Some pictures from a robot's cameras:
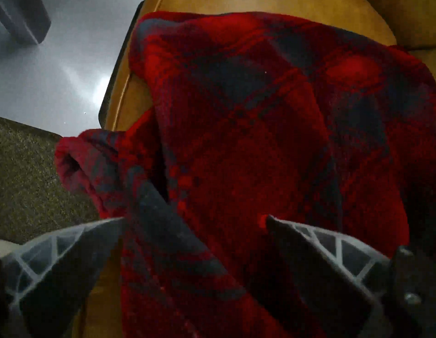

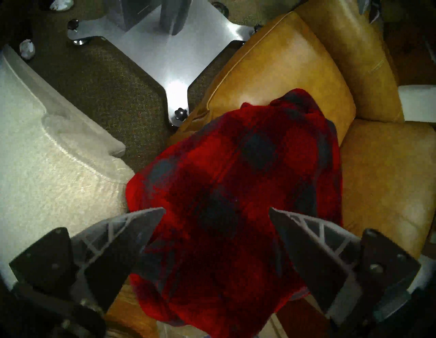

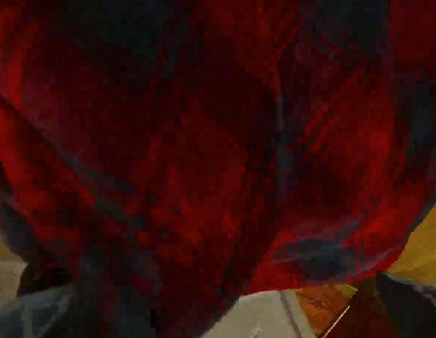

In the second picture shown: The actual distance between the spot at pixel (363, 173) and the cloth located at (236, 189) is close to 62.7 cm.
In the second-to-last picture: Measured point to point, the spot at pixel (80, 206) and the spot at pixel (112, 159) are 16.6 cm apart.
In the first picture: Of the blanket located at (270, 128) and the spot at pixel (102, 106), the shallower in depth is the blanket located at (270, 128).
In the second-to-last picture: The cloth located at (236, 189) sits 22.3 cm from the camera.
